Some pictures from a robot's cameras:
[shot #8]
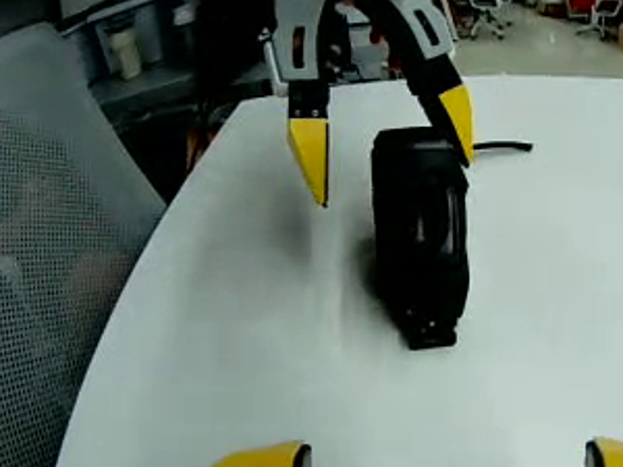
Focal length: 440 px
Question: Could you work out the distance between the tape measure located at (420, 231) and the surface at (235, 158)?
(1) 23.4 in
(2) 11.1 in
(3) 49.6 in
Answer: 2

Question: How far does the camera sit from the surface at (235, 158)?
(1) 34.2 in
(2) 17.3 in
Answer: 2

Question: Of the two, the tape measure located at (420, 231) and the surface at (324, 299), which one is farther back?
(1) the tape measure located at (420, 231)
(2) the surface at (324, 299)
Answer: 2

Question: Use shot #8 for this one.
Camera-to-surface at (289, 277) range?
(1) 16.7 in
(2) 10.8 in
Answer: 2

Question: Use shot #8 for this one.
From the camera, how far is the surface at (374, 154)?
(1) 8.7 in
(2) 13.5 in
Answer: 1

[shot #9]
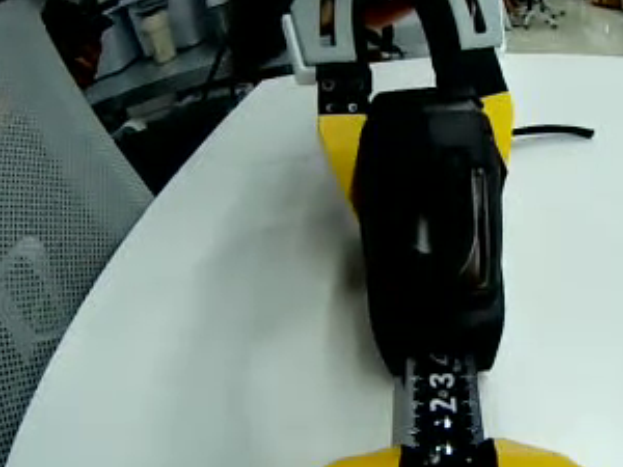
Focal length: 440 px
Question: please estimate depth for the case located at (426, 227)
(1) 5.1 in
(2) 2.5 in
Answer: 1

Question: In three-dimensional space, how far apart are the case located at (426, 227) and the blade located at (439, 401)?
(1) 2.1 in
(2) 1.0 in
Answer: 1

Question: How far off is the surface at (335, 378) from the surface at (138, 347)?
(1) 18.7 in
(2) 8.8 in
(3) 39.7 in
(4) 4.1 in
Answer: 4

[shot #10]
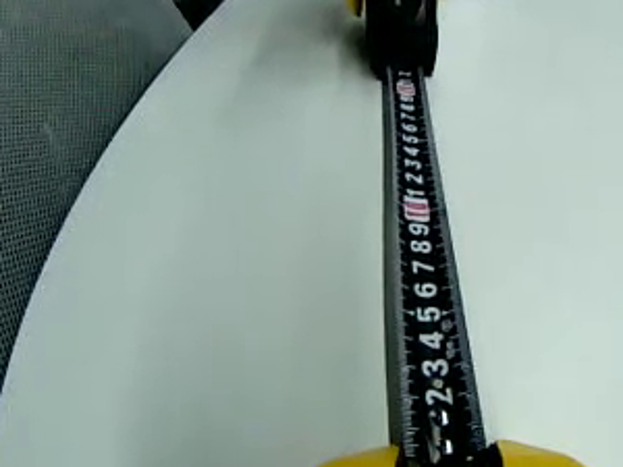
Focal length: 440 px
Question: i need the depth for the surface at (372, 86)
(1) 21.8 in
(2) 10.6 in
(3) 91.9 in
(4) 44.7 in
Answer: 2

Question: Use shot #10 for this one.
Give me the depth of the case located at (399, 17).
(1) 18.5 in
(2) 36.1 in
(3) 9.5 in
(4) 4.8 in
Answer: 3

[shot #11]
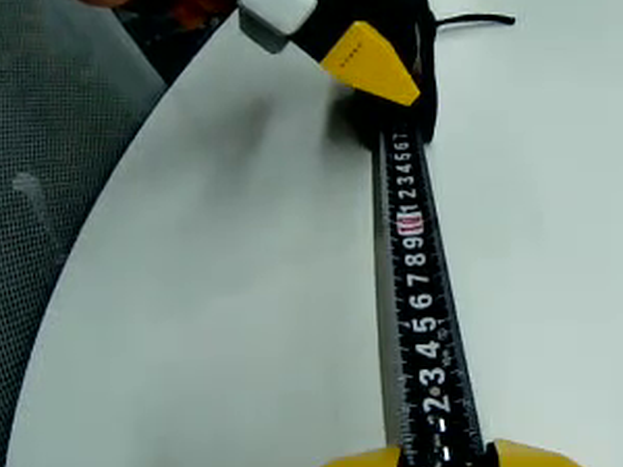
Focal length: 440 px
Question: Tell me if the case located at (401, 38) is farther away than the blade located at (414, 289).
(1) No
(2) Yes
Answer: 2

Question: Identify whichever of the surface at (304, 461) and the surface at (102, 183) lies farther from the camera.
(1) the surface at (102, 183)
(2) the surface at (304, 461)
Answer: 1

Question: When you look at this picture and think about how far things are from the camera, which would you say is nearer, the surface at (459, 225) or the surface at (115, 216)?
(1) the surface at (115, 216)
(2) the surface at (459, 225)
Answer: 2

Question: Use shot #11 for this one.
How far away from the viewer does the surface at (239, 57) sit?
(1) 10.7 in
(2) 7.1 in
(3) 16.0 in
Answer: 3

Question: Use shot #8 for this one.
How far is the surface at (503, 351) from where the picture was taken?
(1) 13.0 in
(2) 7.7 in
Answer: 2

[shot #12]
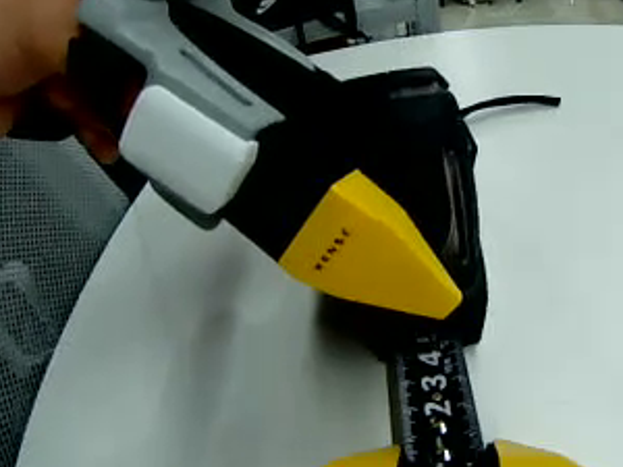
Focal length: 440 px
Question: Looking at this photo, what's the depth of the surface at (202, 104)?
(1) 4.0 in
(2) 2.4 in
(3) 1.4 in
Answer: 1

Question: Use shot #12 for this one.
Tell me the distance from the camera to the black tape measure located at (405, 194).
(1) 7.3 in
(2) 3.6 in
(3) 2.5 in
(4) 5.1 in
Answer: 4

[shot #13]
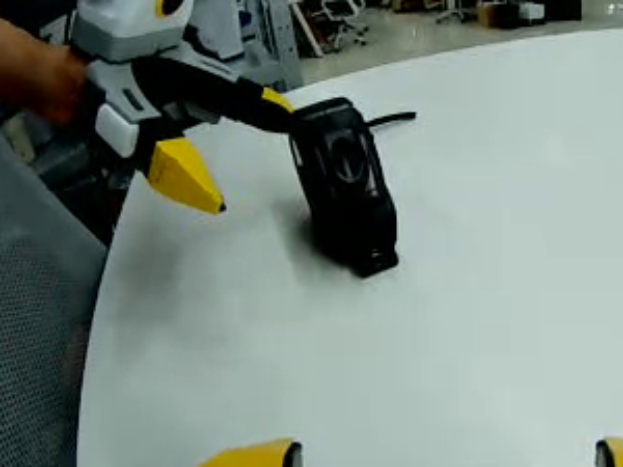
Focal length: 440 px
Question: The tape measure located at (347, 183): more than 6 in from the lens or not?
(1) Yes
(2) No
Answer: 1

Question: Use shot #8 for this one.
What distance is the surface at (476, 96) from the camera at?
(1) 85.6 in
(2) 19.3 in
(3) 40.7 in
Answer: 2

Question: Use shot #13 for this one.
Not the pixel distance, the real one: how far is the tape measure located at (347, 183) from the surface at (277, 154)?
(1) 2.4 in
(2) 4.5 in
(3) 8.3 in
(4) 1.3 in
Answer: 3

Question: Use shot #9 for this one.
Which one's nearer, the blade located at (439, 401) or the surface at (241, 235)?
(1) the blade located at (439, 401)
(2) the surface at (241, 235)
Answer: 1

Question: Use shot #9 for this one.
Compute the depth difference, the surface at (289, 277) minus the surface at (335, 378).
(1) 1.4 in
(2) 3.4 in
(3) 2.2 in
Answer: 3

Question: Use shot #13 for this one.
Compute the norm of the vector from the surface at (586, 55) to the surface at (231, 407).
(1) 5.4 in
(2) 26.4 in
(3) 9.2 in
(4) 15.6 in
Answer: 2

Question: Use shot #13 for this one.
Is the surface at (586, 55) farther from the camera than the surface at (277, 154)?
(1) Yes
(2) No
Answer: 1

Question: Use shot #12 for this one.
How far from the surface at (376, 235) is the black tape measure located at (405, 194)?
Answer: 1.0 in

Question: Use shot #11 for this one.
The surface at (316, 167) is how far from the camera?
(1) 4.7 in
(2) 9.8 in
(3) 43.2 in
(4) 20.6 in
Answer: 2

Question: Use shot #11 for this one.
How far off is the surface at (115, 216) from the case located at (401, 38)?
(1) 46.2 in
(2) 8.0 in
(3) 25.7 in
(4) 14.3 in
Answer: 2

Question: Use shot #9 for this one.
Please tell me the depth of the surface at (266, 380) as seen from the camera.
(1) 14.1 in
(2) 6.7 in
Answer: 2

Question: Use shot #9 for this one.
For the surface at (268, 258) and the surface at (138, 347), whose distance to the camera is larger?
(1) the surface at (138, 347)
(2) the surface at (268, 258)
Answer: 2

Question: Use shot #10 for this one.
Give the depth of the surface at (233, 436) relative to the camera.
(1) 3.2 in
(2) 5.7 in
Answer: 2

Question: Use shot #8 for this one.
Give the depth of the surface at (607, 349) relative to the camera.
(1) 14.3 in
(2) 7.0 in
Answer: 2

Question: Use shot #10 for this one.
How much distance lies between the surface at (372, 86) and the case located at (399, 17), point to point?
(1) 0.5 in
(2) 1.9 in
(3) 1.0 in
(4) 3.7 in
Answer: 2

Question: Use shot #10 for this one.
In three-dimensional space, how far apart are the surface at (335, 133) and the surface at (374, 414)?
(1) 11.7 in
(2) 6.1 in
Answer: 2

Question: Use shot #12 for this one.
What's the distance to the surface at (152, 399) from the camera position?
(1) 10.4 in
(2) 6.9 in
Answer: 2

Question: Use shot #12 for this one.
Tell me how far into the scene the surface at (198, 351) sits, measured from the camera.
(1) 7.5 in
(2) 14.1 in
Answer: 1

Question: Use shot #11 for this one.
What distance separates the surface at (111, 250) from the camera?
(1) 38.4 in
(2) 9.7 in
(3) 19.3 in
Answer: 2

